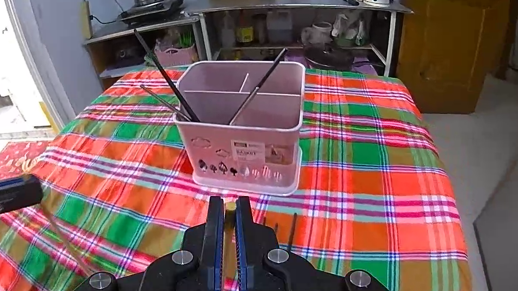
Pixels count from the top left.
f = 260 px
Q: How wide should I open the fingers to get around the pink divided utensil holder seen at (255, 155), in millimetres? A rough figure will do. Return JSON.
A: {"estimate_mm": 139}
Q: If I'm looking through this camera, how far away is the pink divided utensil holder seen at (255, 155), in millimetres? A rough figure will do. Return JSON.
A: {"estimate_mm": 304}
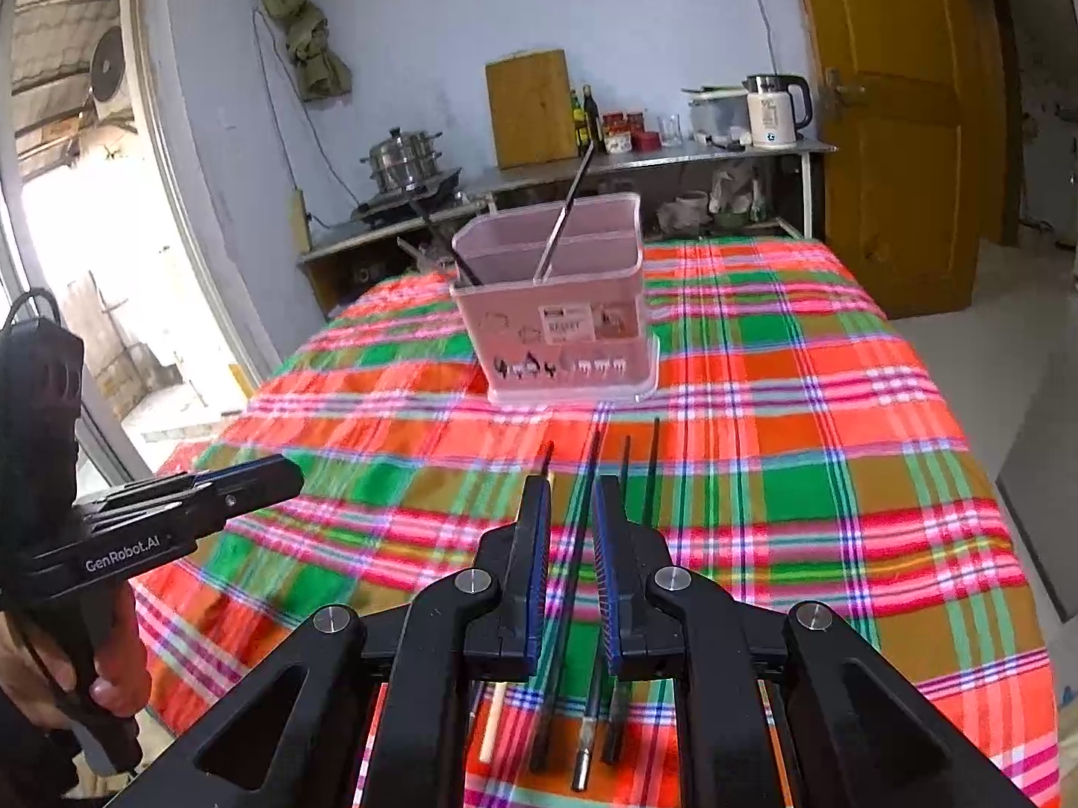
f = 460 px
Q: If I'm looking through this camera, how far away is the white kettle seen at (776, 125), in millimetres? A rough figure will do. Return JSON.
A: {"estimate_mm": 1127}
